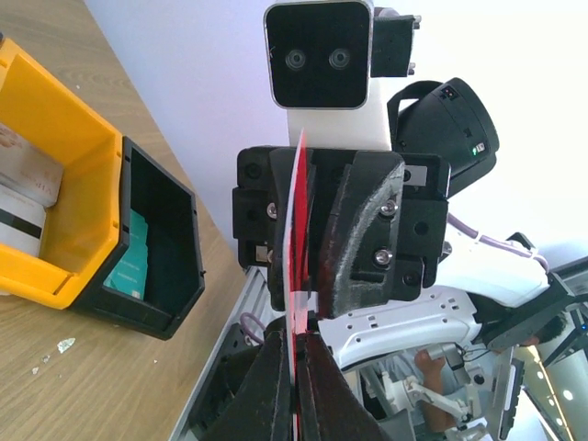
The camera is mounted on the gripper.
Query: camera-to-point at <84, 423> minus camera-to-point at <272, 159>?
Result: 14.2cm
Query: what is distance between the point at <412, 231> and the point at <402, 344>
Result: 30.3cm
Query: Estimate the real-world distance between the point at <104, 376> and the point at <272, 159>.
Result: 29.1cm
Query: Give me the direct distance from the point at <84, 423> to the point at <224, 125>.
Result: 52.4cm
